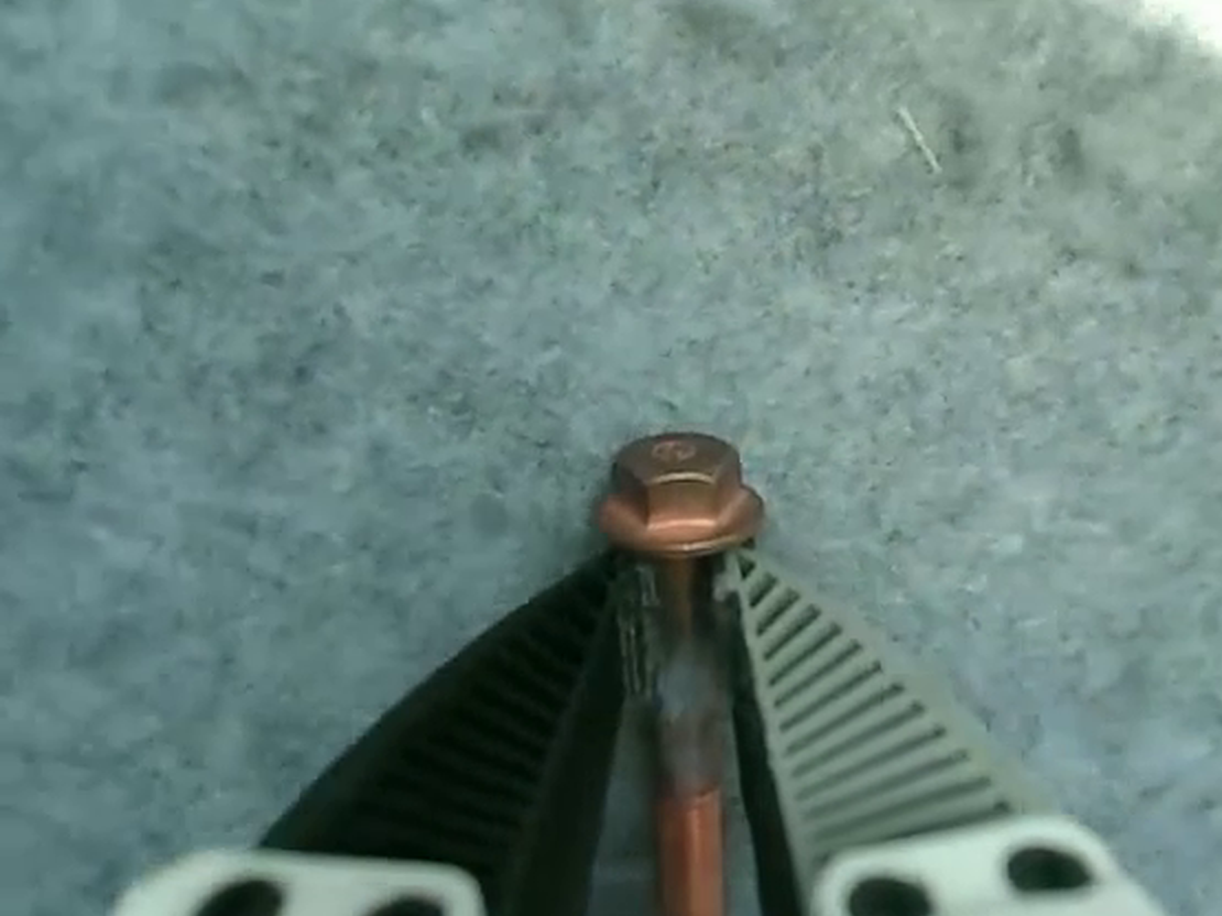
grip width for the bolt: 2 cm
camera depth of the bolt: 11 cm
